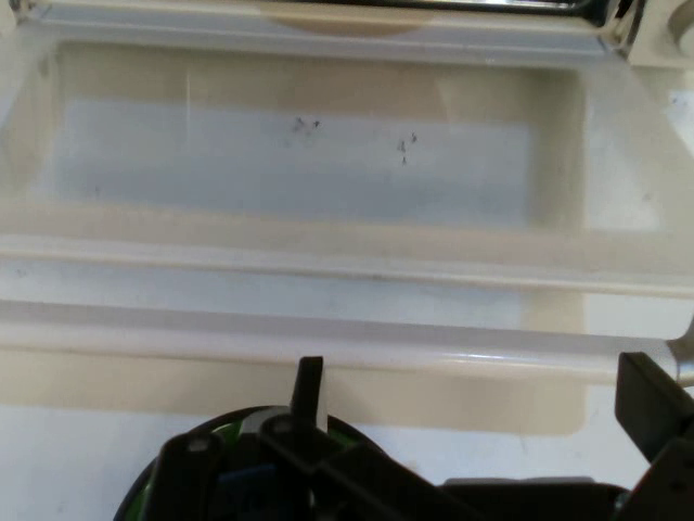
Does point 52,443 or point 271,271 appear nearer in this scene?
point 271,271

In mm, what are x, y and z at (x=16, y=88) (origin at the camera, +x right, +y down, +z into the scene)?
(-203, -105, 406)

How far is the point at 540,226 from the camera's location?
0.43 meters

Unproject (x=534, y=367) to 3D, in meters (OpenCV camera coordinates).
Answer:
(0.077, 0.044, 0.271)

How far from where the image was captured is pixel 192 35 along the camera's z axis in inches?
16.34

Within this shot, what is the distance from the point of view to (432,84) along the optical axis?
0.47m

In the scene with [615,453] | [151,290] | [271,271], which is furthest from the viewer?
[151,290]

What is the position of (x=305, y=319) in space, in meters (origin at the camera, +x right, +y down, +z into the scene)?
(-0.019, 0.026, 0.285)

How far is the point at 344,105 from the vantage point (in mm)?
462

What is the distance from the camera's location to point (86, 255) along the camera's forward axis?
0.816 feet

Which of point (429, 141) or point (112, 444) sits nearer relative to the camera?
point (112, 444)

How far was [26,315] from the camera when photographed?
0.909 feet

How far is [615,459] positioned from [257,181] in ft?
0.91

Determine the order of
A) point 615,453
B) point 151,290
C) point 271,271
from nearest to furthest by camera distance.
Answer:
point 271,271 → point 615,453 → point 151,290

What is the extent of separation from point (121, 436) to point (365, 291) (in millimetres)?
165

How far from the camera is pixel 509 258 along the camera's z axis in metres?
0.25

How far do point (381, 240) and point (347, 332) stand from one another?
0.04m

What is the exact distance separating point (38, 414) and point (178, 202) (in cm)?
15.3

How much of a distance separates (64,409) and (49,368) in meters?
0.03

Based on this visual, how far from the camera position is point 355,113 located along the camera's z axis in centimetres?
45.9

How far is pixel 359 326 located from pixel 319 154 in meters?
0.20

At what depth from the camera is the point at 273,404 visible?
382mm
